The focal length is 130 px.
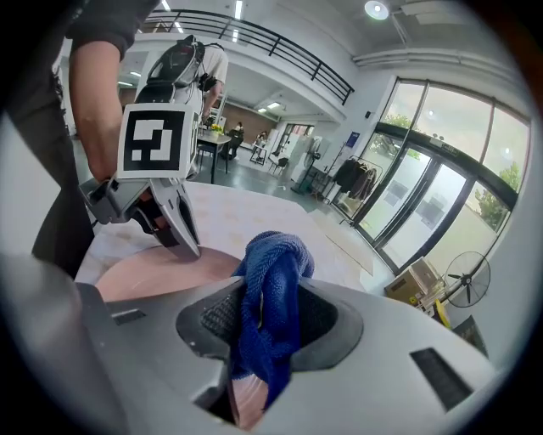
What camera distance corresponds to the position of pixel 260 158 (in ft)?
17.207

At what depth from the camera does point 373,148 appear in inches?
101.37

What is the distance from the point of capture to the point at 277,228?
0.359 metres

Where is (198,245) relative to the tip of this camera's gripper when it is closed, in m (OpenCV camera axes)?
(-0.103, -0.006, 0.069)

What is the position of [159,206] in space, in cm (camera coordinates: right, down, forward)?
(-11.4, -0.9, 10.6)

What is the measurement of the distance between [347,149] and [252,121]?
4.041 m

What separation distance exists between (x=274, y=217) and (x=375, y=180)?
10.286 ft

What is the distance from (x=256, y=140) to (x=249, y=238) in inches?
227.42

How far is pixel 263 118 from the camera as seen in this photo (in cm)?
479.4

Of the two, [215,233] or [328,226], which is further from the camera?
[328,226]

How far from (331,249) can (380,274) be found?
235.3cm

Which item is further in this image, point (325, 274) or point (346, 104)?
point (346, 104)

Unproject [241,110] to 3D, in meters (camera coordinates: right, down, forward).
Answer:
(-1.265, -4.461, 4.510)

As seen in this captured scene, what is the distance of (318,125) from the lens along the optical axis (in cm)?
412.4

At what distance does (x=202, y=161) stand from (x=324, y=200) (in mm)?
3409

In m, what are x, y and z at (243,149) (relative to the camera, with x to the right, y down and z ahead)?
(-1.226, -2.869, 5.204)

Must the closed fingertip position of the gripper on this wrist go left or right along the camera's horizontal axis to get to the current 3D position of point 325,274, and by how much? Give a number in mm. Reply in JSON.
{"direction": "right", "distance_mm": 140}

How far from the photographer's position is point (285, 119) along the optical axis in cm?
504.1

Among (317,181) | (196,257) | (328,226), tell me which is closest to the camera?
(196,257)

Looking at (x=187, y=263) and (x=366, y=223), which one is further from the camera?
(x=366, y=223)

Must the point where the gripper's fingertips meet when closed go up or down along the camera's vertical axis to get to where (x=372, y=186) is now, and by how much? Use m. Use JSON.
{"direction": "up", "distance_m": 0.685}

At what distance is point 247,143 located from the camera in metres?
5.184

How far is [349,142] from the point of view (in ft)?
9.577

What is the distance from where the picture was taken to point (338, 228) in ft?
8.164

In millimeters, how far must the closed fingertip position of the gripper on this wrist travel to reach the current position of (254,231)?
208

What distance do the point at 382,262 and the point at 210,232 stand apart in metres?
3.202

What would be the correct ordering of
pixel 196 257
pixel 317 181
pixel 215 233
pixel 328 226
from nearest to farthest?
pixel 196 257, pixel 215 233, pixel 328 226, pixel 317 181
